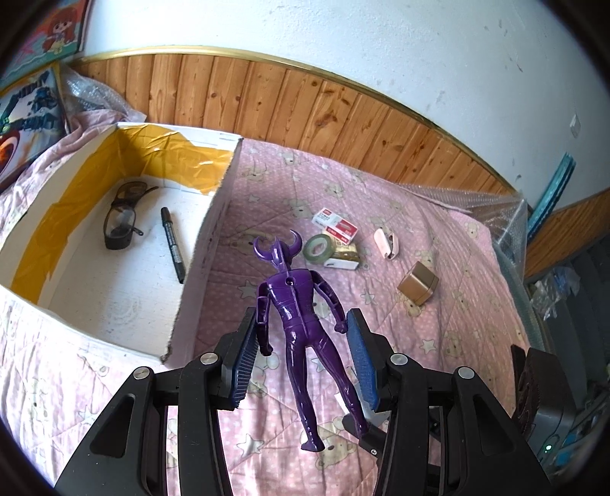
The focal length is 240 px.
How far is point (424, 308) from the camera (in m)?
0.356
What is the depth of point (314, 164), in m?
0.563
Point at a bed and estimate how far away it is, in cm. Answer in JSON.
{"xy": [439, 313], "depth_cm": 35.3}
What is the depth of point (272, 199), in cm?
42.0
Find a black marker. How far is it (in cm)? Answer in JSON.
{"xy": [172, 244], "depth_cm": 27.5}
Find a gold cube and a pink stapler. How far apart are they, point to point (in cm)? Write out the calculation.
Gold cube: pixel (417, 282), depth ≈ 34.2 cm
Pink stapler: pixel (387, 244), depth ≈ 40.9 cm
Gap across the image ≈ 6.8 cm
Depth gap = 40.9 - 34.2 = 6.7 cm
Straight-line distance = √(gap across the image² + depth gap²) = √(6.8² + 6.7²) = 9.5 cm
